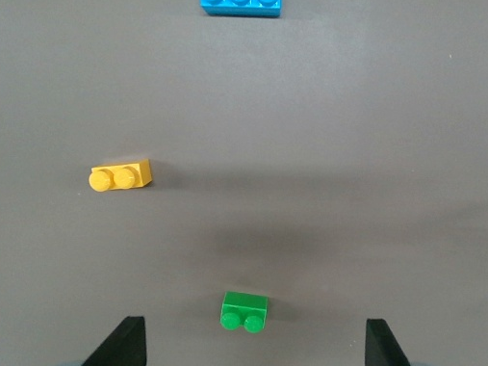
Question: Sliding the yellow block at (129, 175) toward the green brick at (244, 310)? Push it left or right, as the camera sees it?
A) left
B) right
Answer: B) right

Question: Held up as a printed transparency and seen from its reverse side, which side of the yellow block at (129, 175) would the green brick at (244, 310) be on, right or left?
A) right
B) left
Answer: B) left

